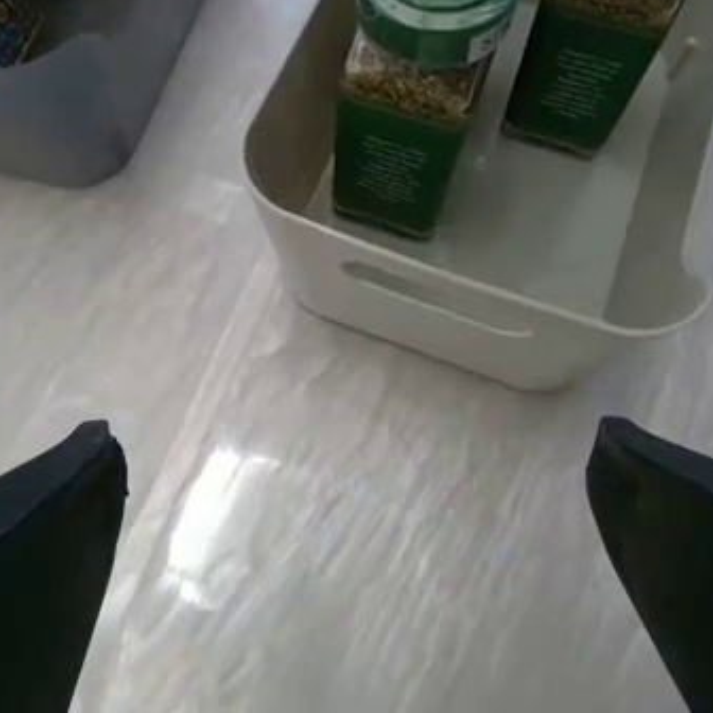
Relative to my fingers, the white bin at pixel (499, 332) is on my right.
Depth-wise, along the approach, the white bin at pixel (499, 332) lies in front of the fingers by 9.8 cm.
